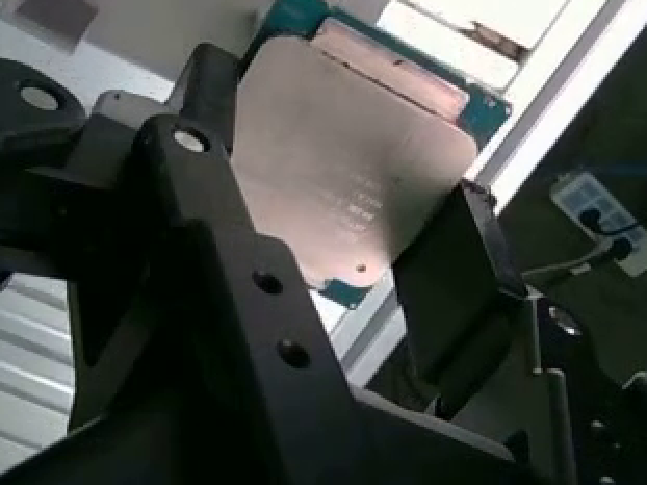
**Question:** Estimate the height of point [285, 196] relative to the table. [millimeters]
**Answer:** 224 mm

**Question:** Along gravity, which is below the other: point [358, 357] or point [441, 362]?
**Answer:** point [358, 357]

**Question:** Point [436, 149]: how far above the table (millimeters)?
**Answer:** 223 mm

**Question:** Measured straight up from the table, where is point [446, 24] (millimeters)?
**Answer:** 0 mm

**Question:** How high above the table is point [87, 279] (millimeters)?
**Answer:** 266 mm

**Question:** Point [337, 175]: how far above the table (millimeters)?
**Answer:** 223 mm

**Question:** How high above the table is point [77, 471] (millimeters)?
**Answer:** 306 mm

